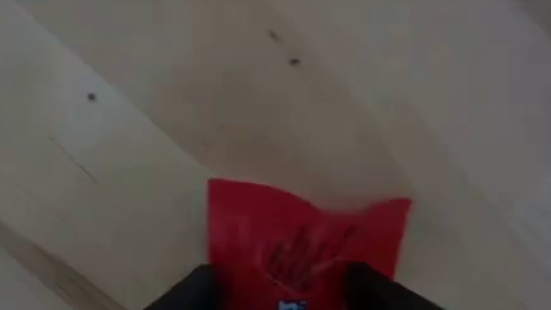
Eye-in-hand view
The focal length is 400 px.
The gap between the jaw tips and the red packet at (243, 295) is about 1.3 centimetres.
